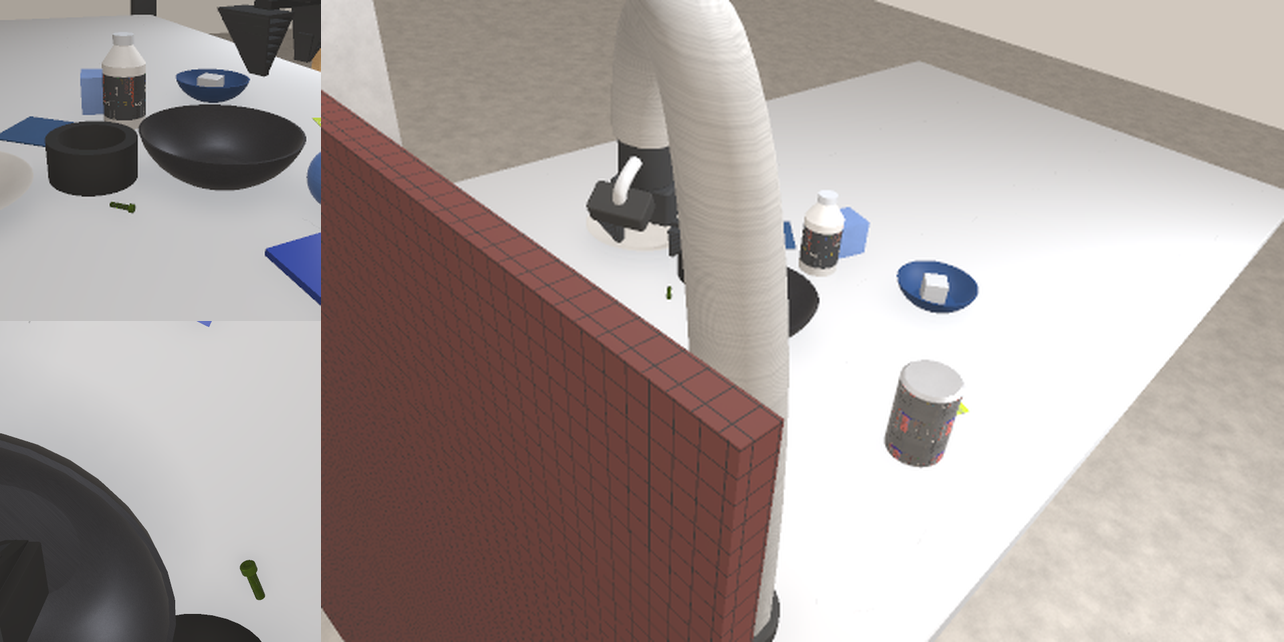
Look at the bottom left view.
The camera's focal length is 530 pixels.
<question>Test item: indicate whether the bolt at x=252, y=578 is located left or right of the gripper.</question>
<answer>right</answer>
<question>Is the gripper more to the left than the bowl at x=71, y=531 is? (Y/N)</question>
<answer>N</answer>
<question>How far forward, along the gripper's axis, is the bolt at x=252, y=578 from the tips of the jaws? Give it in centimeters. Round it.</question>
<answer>~16 centimeters</answer>
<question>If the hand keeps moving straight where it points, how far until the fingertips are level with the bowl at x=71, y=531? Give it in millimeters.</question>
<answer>~162 millimeters</answer>
